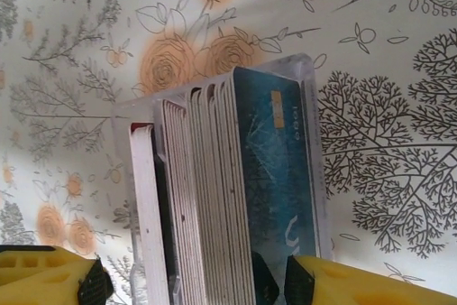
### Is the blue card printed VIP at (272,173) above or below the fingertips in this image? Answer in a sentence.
In the image, the blue card printed VIP at (272,173) is above the fingertips.

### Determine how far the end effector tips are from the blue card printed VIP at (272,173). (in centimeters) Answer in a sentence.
The distance from the fingertips to the blue card printed VIP at (272,173) is 3.6 centimeters.

